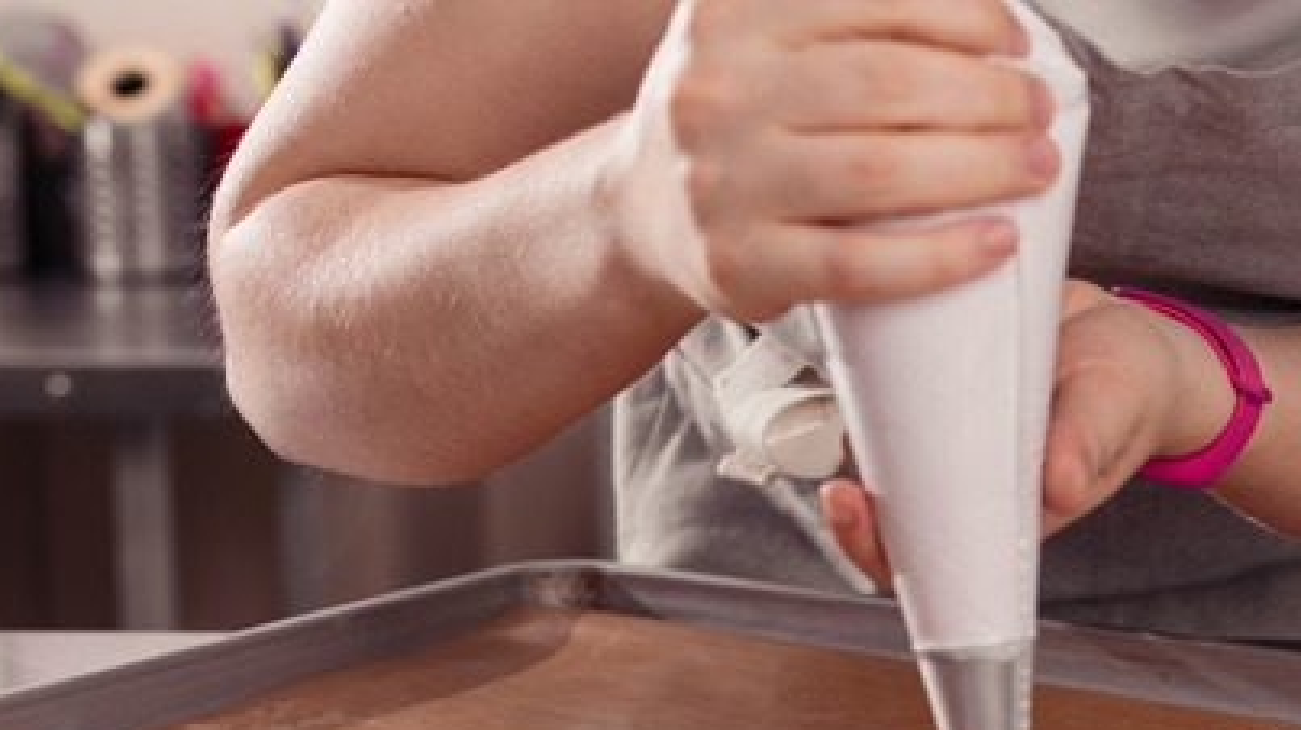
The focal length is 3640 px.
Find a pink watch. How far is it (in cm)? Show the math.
Pixel: (1238, 382)
Edges: (1192, 305), (1218, 479)
Size in the image = √((1218 - 1192)² + (479 - 305)²) = 176 px
Actual size ≈ 5.9 cm
Distance from the camera = focal length · actual size / size in the image = 3640 · 5.9 / 176 = 122.0 cm
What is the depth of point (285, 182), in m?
1.237
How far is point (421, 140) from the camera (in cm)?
121.2
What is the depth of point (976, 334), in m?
0.965
